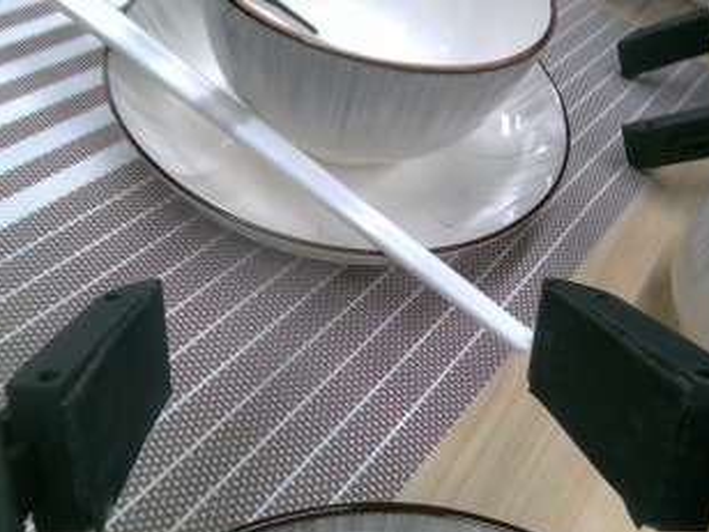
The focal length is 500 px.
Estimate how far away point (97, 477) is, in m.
0.07
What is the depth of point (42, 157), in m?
0.19
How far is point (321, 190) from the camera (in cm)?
15.2
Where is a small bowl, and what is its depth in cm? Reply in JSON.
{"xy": [374, 88], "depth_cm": 13.3}
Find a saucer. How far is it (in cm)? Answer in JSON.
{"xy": [459, 194], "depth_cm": 19.7}
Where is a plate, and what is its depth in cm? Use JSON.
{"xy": [364, 526], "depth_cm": 10.2}
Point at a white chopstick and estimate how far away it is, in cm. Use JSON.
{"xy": [192, 88], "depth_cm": 15.4}
